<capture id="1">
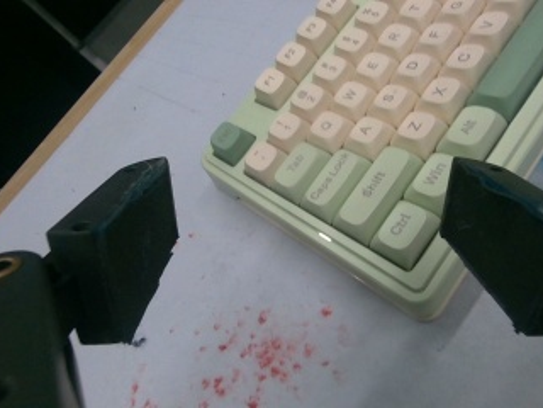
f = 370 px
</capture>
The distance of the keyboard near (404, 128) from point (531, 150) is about 47 millimeters.
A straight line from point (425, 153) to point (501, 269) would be 74 millimeters long.
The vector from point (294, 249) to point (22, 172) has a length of 390 millimeters.
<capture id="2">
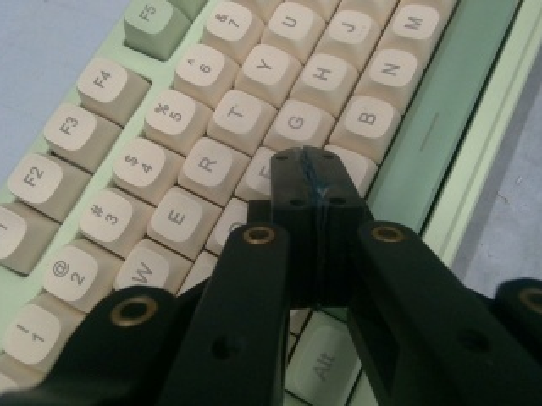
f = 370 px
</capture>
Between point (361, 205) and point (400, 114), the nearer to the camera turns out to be point (361, 205).
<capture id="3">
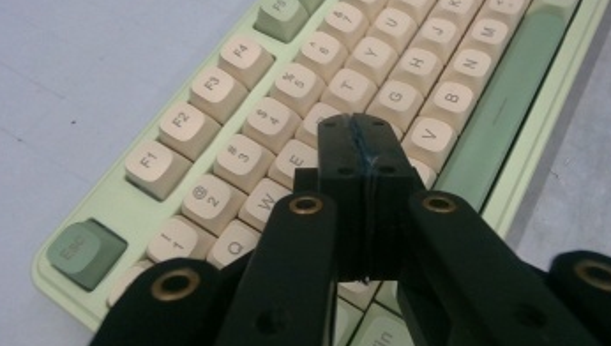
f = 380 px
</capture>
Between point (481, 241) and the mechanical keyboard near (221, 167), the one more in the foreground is point (481, 241).
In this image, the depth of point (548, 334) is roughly 48 millimeters.
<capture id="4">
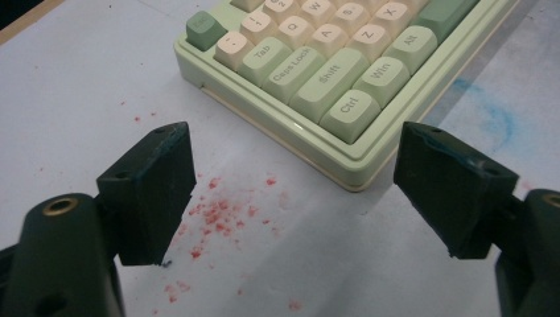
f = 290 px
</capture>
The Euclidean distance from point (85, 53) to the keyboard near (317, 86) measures 230 millimeters.
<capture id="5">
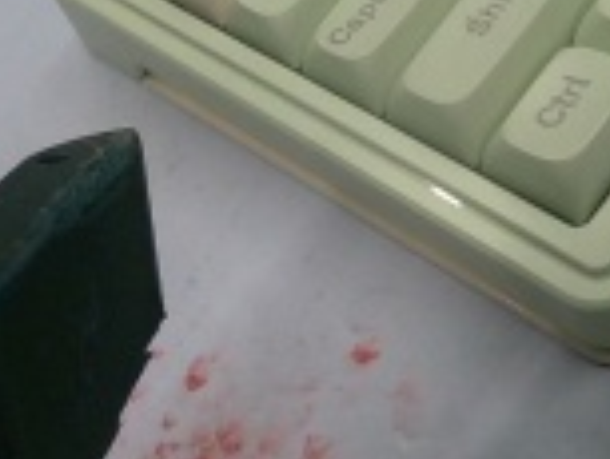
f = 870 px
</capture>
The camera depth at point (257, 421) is 148 millimeters.
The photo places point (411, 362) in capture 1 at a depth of 135 millimeters.
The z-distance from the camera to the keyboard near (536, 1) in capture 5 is 123 millimeters.
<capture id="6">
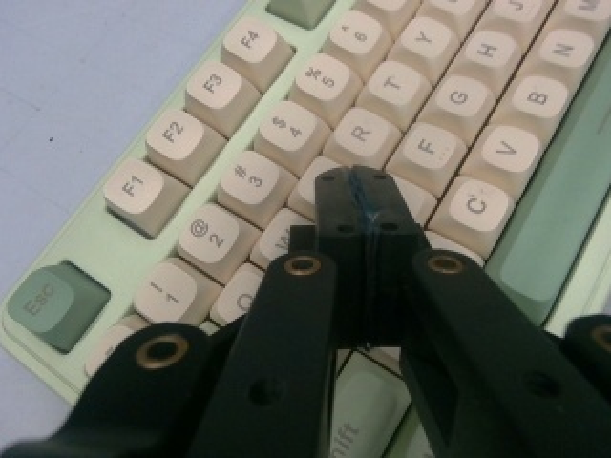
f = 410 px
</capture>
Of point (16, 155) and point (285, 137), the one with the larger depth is point (16, 155).
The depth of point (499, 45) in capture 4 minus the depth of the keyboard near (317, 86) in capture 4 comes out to 23 millimeters.
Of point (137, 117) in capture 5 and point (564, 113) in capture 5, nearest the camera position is point (564, 113) in capture 5.
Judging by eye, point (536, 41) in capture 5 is 123 millimeters from the camera.
